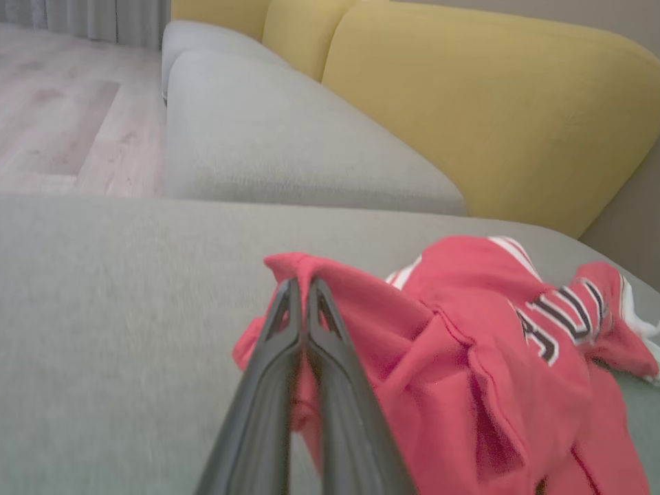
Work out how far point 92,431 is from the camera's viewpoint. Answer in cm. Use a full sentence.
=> Point 92,431 sits 12.7 cm from the camera.
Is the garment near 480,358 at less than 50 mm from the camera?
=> Nope
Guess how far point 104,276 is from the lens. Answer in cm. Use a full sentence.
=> Seen from the camera, point 104,276 lies at a depth of 19.9 cm.
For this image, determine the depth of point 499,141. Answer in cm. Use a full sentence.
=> The camera sees point 499,141 at a depth of 71.7 cm.
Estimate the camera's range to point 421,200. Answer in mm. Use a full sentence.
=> The range from the camera to point 421,200 is 639 mm.
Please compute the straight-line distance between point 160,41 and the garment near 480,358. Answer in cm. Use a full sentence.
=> A straight line from point 160,41 to the garment near 480,358 would be 367.0 cm long.
